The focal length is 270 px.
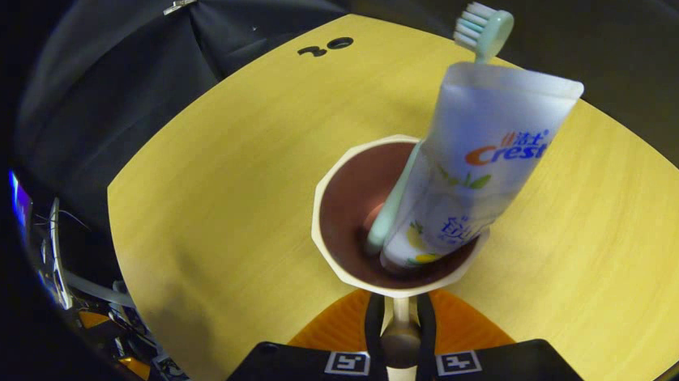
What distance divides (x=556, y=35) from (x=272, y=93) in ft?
1.48

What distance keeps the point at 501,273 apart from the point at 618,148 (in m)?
0.26

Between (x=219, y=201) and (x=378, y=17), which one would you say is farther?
(x=378, y=17)

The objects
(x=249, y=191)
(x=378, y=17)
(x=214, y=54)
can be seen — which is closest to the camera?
(x=249, y=191)

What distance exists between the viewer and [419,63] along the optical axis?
356 mm

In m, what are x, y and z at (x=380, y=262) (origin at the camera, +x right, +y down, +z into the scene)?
(0.020, 0.043, 0.130)

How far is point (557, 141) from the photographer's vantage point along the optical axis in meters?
0.22

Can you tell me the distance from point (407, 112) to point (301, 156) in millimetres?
149

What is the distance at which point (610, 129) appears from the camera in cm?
19.8

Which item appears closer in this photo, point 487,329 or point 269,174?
point 487,329

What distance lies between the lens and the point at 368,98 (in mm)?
343

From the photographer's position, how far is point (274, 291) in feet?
0.80

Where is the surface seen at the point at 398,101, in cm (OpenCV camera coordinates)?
(7.5, -13.5, 32.4)

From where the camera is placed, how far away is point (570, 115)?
23.1 cm

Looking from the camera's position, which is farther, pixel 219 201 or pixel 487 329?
pixel 219 201

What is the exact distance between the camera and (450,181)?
67mm

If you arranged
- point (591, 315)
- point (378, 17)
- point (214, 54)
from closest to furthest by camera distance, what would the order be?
point (591, 315)
point (378, 17)
point (214, 54)

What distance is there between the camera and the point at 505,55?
298 millimetres

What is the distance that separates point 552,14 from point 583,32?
4.9 cm

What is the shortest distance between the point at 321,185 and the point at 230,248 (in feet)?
0.72

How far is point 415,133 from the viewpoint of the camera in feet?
0.95

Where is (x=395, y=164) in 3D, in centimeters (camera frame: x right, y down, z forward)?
(2.9, -1.5, 13.2)

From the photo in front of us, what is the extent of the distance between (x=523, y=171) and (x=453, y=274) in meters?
0.06
